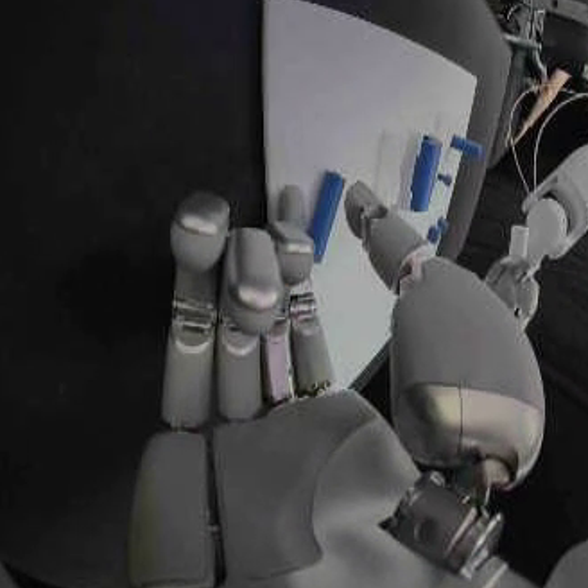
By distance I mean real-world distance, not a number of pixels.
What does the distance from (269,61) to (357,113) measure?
77 mm

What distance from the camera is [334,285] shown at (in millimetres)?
222

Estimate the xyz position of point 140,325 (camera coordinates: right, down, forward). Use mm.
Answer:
(-89, 17, 127)

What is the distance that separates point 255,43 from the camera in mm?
92

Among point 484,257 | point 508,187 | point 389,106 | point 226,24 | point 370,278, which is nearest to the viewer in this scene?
point 226,24

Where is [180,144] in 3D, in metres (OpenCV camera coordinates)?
(-0.055, -0.053, 0.098)

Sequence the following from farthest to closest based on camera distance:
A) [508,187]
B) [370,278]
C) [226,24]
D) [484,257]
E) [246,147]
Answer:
[508,187], [484,257], [370,278], [246,147], [226,24]

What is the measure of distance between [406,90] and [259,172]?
149 millimetres

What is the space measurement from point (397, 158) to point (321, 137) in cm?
10.1

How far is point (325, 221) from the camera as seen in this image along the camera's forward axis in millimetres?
151

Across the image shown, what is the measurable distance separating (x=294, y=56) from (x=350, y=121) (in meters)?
0.060

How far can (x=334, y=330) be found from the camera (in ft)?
0.855

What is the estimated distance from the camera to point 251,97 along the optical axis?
0.351 ft

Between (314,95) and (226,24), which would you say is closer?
(226,24)

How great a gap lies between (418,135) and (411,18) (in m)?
0.098

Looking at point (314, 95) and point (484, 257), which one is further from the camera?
point (484, 257)

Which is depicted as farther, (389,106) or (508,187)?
(508,187)

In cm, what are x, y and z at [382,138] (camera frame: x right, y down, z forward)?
(7.2, -10.4, 17.4)

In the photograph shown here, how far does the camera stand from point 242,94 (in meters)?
0.103

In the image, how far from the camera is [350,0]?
100mm

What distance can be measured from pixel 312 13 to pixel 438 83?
0.611 feet

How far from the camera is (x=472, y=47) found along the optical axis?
20.4 cm

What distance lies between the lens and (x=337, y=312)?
0.248 m
